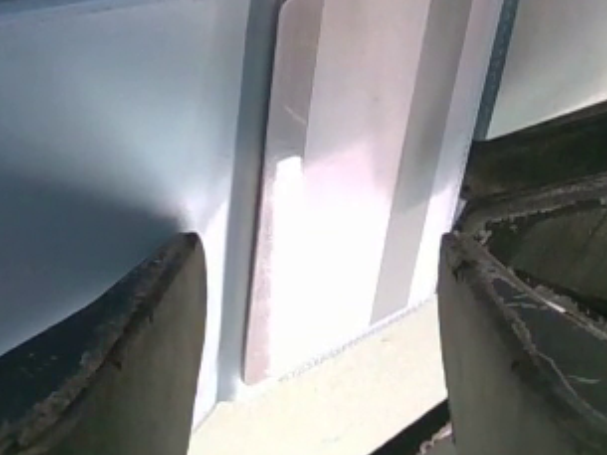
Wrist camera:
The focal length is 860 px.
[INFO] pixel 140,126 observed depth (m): 0.127
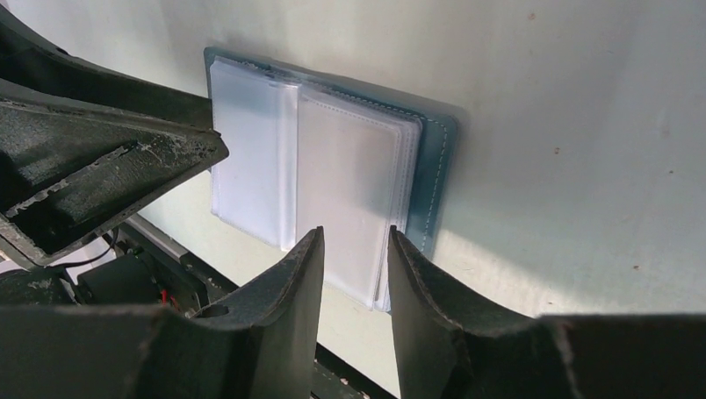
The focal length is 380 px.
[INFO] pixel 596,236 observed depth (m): 0.119
